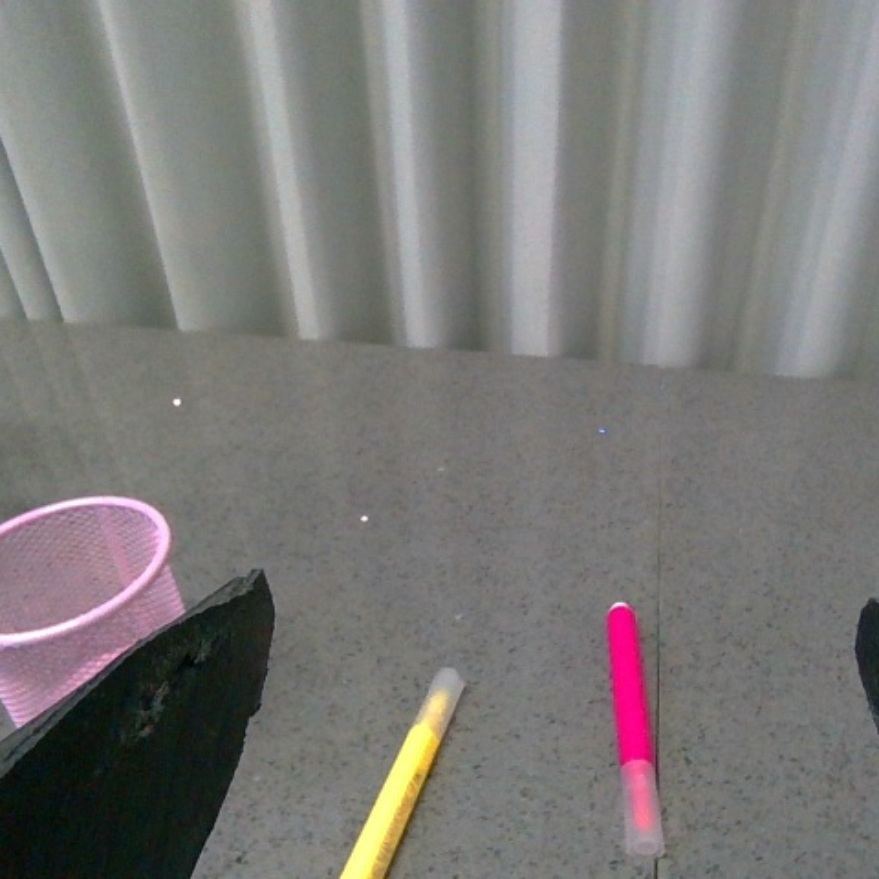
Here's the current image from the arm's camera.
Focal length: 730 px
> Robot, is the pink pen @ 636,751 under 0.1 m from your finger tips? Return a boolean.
False
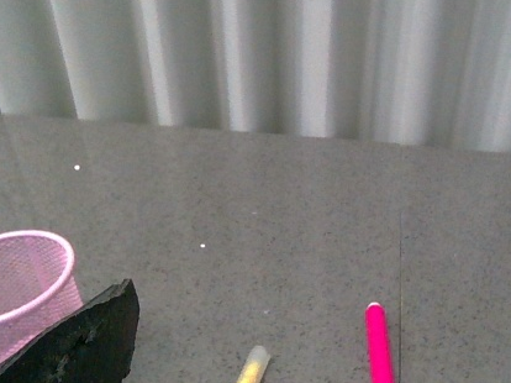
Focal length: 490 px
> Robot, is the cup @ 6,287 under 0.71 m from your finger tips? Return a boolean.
True
